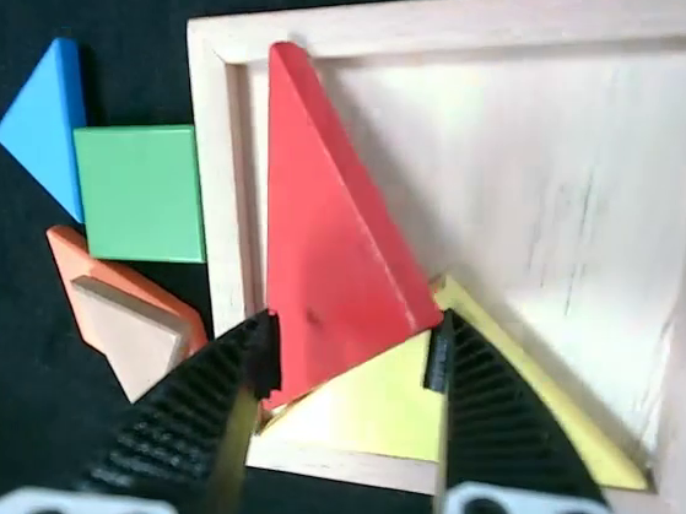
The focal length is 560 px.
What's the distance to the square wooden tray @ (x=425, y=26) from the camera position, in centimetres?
12.5

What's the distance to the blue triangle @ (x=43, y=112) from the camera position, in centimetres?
14.7

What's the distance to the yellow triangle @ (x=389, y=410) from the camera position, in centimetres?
15.9

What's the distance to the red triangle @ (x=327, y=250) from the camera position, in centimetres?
13.2

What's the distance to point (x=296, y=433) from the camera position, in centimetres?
16.6

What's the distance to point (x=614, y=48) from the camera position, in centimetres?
12.2

